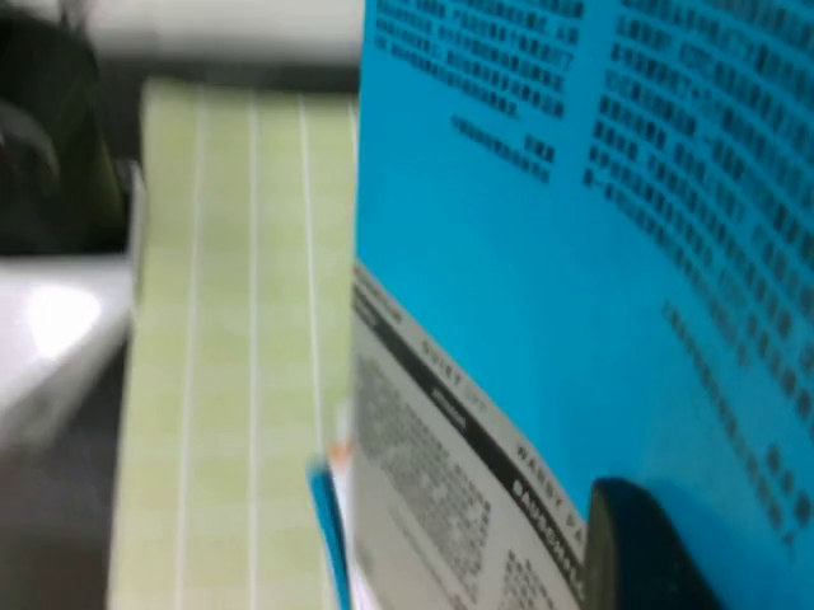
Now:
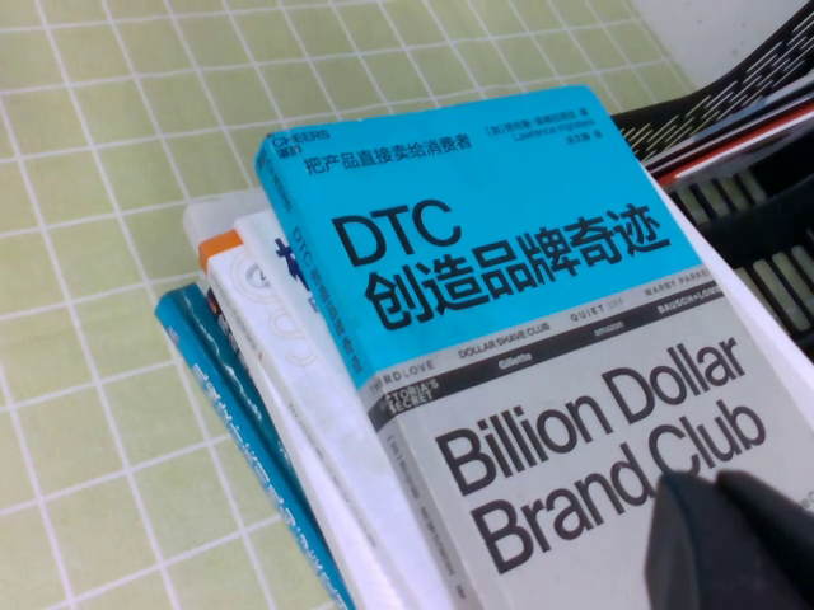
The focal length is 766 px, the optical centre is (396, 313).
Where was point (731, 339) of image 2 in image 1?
out of view
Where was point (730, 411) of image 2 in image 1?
out of view
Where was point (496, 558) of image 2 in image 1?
out of view
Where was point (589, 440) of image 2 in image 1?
out of view
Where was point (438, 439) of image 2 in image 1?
out of view
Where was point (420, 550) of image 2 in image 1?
out of view
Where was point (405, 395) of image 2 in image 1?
out of view
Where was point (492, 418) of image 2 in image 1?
out of view
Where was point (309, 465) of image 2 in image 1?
out of view
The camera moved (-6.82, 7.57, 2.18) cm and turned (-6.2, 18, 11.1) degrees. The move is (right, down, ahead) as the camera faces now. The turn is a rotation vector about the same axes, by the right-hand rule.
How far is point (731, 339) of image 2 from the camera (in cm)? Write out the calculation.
Match in image 1: out of view, so can't triangulate
Estimated depth ≈ 33.6 cm
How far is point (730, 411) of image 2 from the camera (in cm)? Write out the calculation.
Match in image 1: out of view, so can't triangulate
Estimated depth ≈ 31.8 cm
